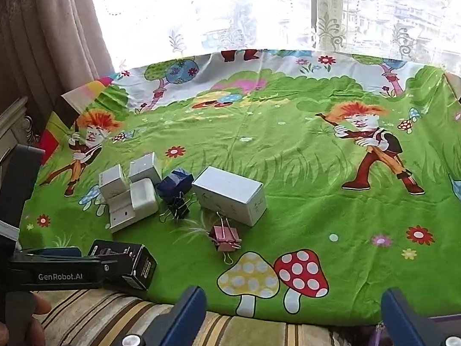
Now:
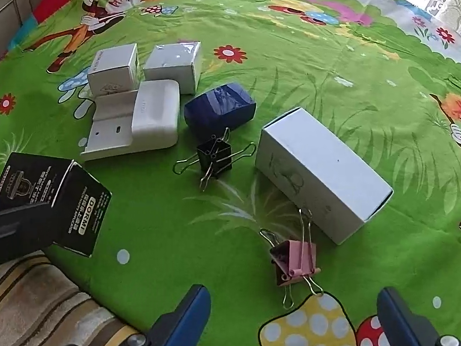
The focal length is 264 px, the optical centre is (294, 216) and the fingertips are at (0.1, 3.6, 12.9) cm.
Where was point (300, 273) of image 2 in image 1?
[224, 240]
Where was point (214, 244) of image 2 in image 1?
[187, 248]
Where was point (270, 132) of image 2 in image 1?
[195, 183]
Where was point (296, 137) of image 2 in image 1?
[208, 180]
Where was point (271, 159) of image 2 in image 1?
[203, 197]
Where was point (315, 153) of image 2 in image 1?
[218, 184]
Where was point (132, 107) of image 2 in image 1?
[130, 199]
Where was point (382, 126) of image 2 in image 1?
[273, 154]
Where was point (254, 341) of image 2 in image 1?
[215, 286]
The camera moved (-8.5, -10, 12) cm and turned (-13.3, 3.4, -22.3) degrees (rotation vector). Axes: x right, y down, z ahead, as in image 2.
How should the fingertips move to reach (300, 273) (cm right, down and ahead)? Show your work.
Match in image 1: (224, 240)
Lens distortion: small
With the camera's turn undone = (224, 240) rotated by (13.3, -3.4, 22.3) degrees = (214, 147)
Shift in y = 147 − 273 = -126 px
Pixels from centre = 147 − 216 = -69 px
Depth = (focal length × move down − pixels from centre × move ahead) ÷ shift = (264 × (-10) − (-69) × 12) ÷ (-126) = (-2640 − (-828)) ÷ (-126) = -1812 ÷ (-126) = 14.4 cm
Right of the camera = (x − centre x) × depth ÷ focal length = (300 − 294) × 14.4 ÷ 264 = 0.3 cm
Down from the camera = (y − centre y) × depth ÷ focal length = (273 − 216) × 14.4 ÷ 264 = 3.1 cm
From the fingertips = (right, down, depth) − fingertips = (0.3, 3.1, 14.4) − (0.1, 3.6, 12.9) = (0.2, -0.5, 1.5) cm
Between the fingers? no
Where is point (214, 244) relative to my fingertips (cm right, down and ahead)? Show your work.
Match in image 1: (187, 248)
Lens distortion: small
With the camera's turn undone = (187, 248) rotated by (13.3, -3.4, 22.3) degrees = (174, 140)
Shift in y = 140 − 244 = -104 px
Pixels from centre = 140 − 216 = -76 px
Depth = (focal length × move down − pixels from centre × move ahead) ÷ shift = (264 × (-10) − (-76) × 12) ÷ (-104) = (-2640 − (-912)) ÷ (-104) = -1728 ÷ (-104) = 16.6 cm
Right of the camera ≈ -5.3 cm
Down from the camera ≈ 1.8 cm
From the fingertips = (right, down, depth) − fingertips = (-5.3, 1.8, 16.6) − (0.1, 3.6, 12.9) = (-5.4, -1.8, 3.7) cm
Between the fingers? no
